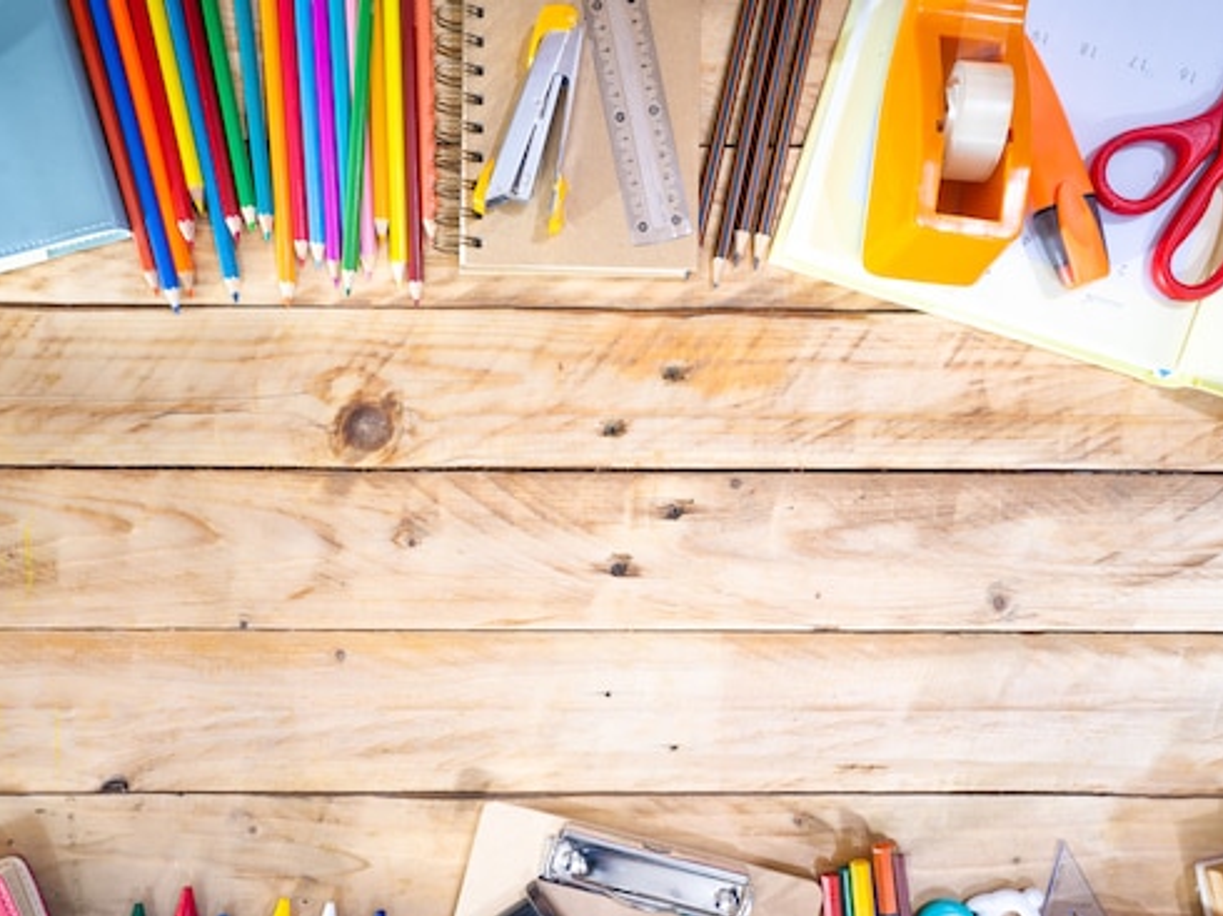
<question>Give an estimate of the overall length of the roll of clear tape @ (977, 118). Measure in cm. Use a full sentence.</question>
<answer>Based on the photo, the length of the roll of clear tape @ (977, 118) is estimated at 4.5 cm.</answer>
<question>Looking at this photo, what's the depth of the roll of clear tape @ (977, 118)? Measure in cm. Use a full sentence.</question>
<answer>The image puts the roll of clear tape @ (977, 118) at a depth of 72.5 cm.</answer>
